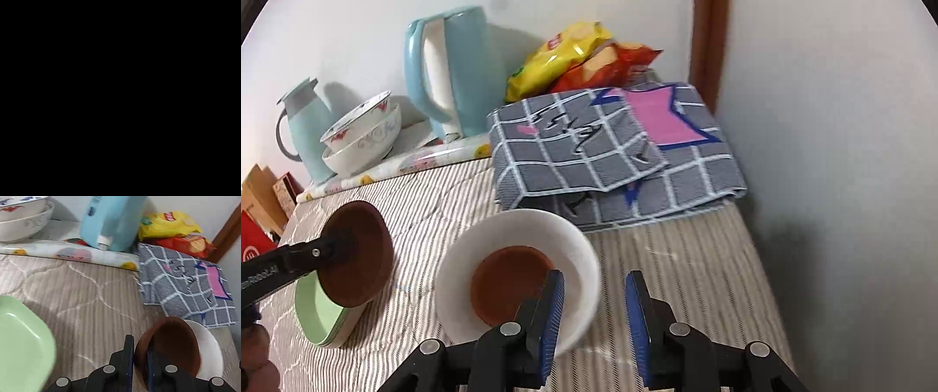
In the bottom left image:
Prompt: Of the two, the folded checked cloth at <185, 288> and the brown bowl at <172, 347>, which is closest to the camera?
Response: the brown bowl

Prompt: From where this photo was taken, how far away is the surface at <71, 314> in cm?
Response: 23.8 centimetres

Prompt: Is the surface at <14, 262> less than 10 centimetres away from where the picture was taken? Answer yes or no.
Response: no

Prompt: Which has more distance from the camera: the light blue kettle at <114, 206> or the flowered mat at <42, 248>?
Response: the flowered mat

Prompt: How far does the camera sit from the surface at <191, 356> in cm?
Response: 12.2 centimetres

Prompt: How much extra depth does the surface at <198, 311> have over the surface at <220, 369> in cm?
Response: 7.8 centimetres

